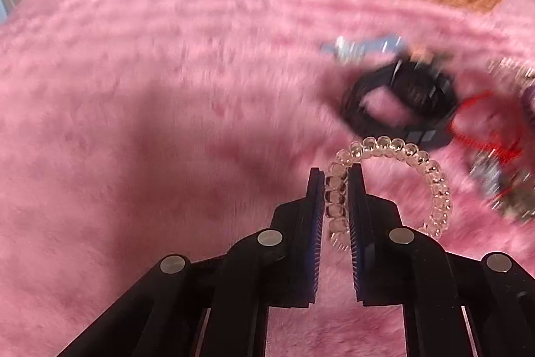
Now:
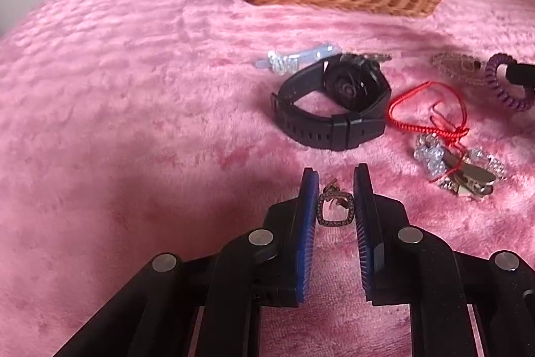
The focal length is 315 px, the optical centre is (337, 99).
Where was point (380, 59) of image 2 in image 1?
[443, 59]
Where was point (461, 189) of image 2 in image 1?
[508, 211]
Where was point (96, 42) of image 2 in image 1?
[143, 1]
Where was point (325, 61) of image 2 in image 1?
[397, 61]
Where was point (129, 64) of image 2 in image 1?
[182, 32]
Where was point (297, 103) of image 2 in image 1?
[364, 101]
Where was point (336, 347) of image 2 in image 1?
[386, 351]
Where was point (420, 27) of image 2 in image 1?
[479, 25]
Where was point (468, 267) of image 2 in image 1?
on the gripper
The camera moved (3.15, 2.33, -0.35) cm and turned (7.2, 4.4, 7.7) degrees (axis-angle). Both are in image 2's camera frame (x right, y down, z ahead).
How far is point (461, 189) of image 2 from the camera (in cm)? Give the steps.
In image 1: (508, 211)
Lens distortion: too large to triangulate
Depth ~ 16.9 cm
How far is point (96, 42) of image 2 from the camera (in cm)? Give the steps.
In image 1: (143, 1)
Lens distortion: too large to triangulate
Depth ~ 25.8 cm
